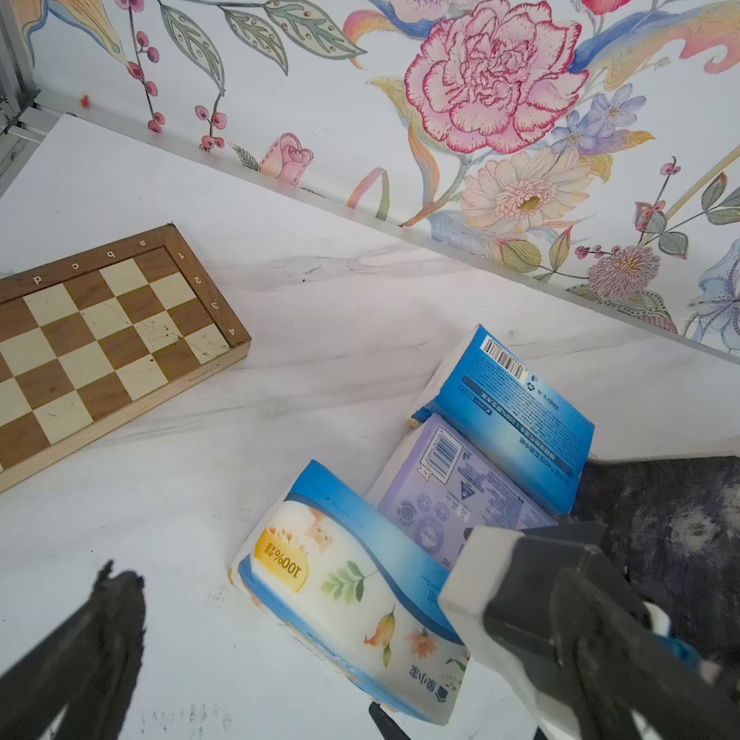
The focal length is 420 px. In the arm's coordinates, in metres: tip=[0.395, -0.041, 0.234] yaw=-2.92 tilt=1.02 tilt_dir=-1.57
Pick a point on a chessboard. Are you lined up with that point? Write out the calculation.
Chessboard: pixel (21, 358)
Going straight down, the gripper lands at: (242, 605)
Error right in the picture ≈ -0.161 m
Error up in the picture ≈ 0.133 m
Picture right, in the arm's axes = (cos(yaw), sin(yaw)) = (cos(-2.92), sin(-2.92)) = (-0.976, -0.220)
Picture up, in the arm's axes = (-sin(yaw), cos(yaw)) = (0.220, -0.976)
Move = error right * picture right + error up * picture up = -0.161 * (-0.976, -0.220) + 0.133 * (0.220, -0.976) = (0.186, -0.094) m
Target = tip + move = (0.395, -0.041) + (0.186, -0.094) = (0.581, -0.135) m
Length of the move = sqrt(0.186^2 + (-0.094)^2) = 0.208 m
Lined up (within 0.02 m)? 0.208 >= 0.02, so no
